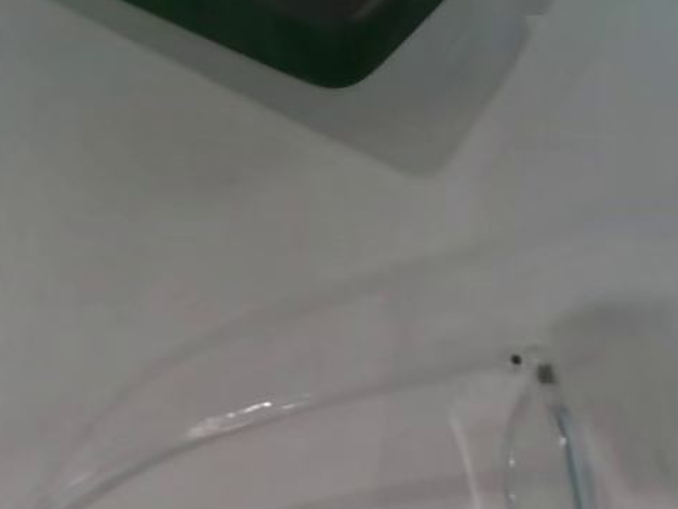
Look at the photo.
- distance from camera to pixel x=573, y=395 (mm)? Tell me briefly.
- Pixel x=573, y=395 lies at roughly 238 millimetres from the camera.
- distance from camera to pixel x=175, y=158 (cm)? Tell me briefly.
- The distance from the camera to pixel x=175, y=158 is 25.3 centimetres.
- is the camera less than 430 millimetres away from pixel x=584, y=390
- Yes.
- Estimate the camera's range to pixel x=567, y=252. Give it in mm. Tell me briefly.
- Pixel x=567, y=252 appears at a camera distance of 258 millimetres.
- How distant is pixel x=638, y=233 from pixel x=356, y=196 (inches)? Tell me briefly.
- A straight line from pixel x=356, y=196 to pixel x=638, y=233 would be 3.4 inches long.
